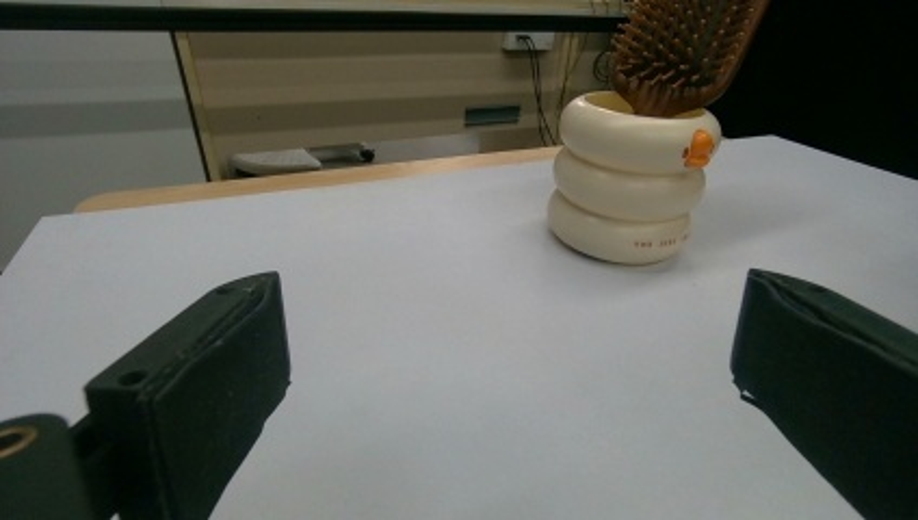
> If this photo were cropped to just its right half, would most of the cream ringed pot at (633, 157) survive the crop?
Yes
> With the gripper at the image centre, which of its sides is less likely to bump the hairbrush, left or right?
Left
